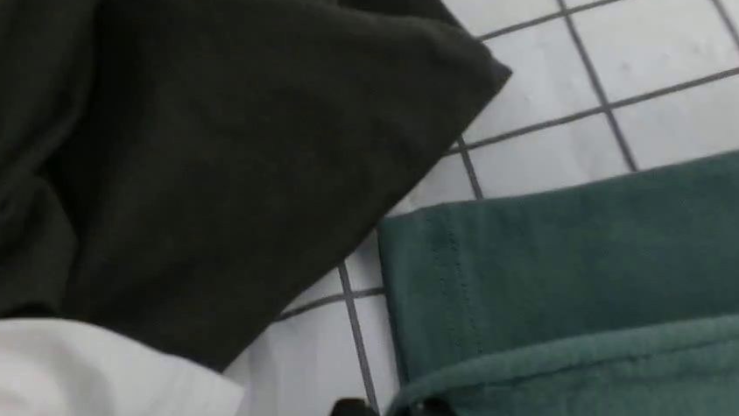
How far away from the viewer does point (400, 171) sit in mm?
241

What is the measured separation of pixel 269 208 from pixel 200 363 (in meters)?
0.048

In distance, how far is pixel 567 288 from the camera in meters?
0.234

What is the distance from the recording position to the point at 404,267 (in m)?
0.244

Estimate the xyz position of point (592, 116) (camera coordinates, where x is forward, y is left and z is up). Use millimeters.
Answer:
(264, -74, 30)

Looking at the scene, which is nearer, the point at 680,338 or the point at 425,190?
the point at 680,338

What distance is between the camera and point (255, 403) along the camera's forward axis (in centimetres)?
23.2

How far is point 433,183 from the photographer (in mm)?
261

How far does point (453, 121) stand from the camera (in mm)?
245

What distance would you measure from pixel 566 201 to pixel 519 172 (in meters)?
0.018

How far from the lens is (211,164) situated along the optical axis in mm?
217

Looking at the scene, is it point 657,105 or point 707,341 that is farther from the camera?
point 657,105

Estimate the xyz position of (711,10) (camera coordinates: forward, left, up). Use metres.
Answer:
(0.278, -0.118, 0.068)

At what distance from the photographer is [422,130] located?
24.1 centimetres

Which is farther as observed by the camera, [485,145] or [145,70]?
[485,145]

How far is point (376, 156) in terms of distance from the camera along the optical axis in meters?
0.235

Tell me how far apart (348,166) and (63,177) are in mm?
79

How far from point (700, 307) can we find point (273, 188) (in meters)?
0.126

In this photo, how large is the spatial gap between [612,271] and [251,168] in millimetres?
110

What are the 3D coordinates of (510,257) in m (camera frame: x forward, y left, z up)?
(0.242, -0.043, -0.015)

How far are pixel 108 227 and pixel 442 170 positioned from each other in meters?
0.108
